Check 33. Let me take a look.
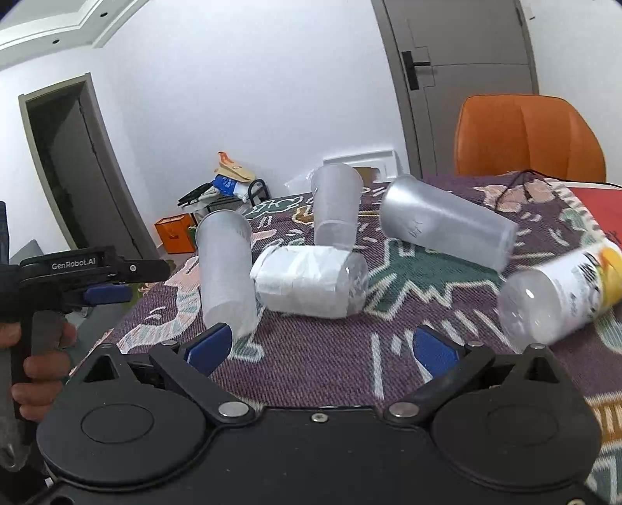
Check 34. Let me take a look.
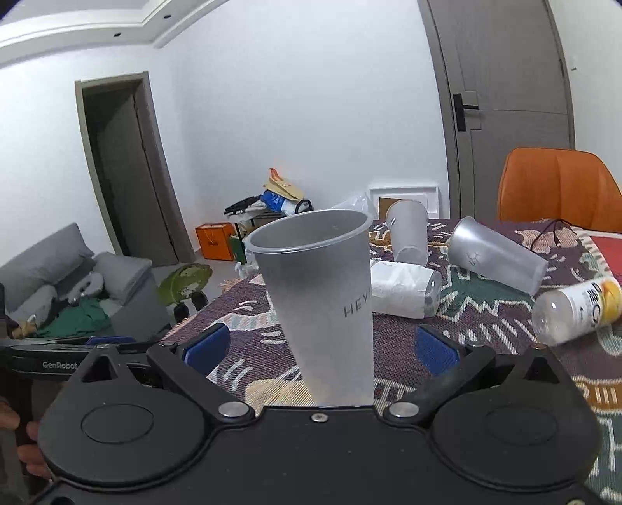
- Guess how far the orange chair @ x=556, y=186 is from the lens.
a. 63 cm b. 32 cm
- a.
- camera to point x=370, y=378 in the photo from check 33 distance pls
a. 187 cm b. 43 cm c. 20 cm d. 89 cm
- c.
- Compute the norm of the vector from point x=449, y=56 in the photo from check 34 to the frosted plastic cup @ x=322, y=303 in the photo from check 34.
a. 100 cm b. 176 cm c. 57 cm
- b.
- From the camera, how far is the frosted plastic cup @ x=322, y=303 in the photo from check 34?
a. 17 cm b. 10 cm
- a.
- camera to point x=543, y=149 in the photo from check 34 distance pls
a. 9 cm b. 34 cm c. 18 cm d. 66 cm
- d.
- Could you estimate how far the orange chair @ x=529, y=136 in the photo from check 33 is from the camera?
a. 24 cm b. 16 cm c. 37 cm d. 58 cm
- d.
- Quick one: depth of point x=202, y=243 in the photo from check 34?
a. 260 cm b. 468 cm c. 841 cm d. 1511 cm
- a.
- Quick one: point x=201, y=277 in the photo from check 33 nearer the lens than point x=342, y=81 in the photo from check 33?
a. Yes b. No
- a.
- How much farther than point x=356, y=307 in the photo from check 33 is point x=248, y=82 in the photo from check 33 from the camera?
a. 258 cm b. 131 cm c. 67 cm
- b.
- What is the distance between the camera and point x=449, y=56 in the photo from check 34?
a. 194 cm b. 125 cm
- b.
